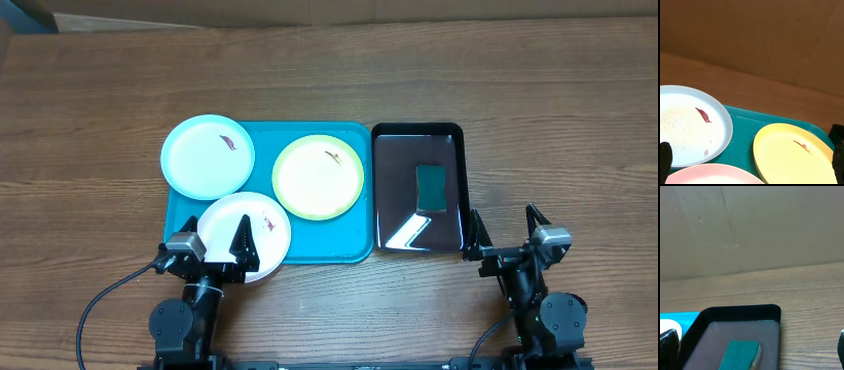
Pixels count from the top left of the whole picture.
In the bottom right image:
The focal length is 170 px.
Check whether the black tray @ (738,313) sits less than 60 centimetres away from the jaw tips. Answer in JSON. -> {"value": true}
